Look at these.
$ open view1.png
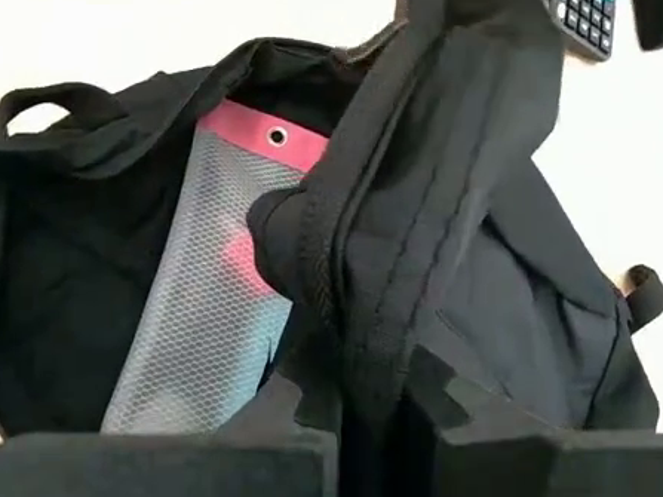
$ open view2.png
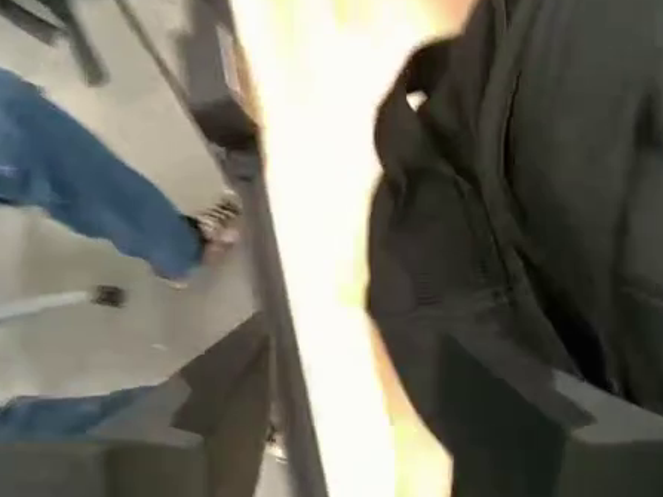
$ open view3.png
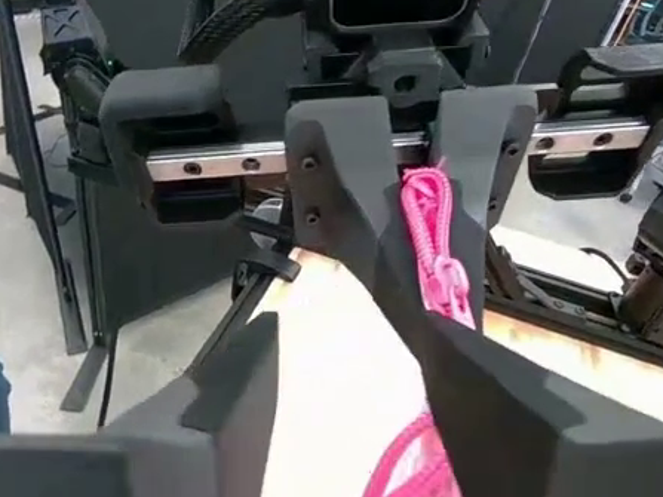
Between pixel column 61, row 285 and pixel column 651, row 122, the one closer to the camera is pixel column 651, row 122.
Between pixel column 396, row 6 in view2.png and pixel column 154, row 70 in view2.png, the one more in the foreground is pixel column 396, row 6 in view2.png.
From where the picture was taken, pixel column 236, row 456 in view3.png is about 6.6 cm away.
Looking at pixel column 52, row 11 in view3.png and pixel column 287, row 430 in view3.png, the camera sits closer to pixel column 287, row 430 in view3.png.
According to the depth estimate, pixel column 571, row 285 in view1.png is 38.4 cm from the camera.
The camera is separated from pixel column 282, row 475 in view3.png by 30.7 cm.
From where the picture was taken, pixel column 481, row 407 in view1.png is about 6.5 cm away.
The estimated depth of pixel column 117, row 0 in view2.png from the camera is 125.5 cm.
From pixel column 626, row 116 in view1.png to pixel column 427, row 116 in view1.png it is 52.9 cm.
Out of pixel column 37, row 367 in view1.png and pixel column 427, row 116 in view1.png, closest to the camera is pixel column 427, row 116 in view1.png.
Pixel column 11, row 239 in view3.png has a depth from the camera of 166.7 cm.
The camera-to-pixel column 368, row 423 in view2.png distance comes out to 25.4 cm.
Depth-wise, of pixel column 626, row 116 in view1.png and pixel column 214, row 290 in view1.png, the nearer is pixel column 214, row 290 in view1.png.
